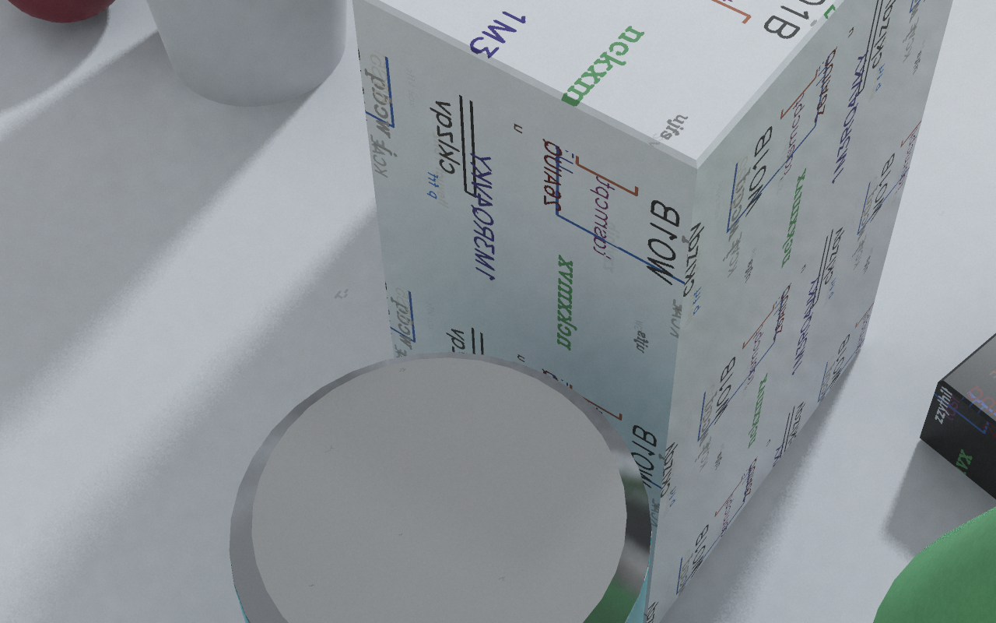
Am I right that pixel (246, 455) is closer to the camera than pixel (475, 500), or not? no
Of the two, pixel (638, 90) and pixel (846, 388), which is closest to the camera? pixel (638, 90)
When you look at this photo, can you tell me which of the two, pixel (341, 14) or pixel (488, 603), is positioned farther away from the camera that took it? pixel (341, 14)
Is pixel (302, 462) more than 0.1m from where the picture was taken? yes
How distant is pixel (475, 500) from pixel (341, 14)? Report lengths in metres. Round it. 0.25
